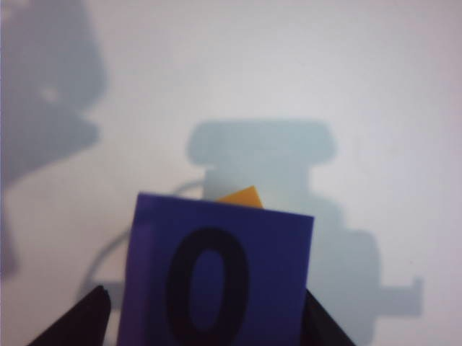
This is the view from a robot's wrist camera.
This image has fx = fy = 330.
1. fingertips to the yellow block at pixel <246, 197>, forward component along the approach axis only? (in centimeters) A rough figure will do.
5
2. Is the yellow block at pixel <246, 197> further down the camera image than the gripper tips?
no
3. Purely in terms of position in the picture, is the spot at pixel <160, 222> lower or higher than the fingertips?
higher
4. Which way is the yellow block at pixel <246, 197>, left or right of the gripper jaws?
right
